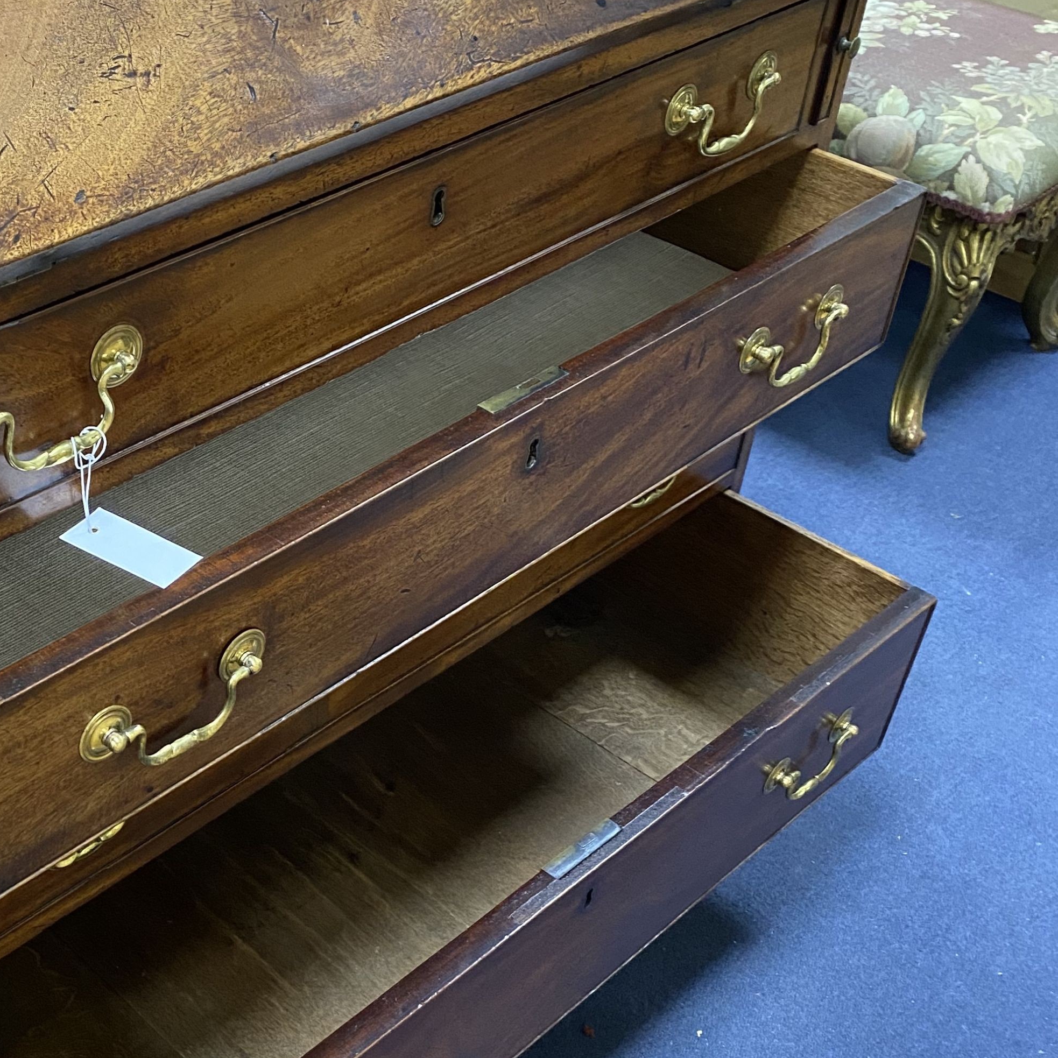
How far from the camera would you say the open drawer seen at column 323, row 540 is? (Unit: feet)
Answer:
Its depth is about 4.6 ft.
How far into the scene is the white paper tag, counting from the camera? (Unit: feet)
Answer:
I'd estimate 4.7 ft.
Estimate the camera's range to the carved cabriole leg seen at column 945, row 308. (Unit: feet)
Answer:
Roughly 8.7 ft.
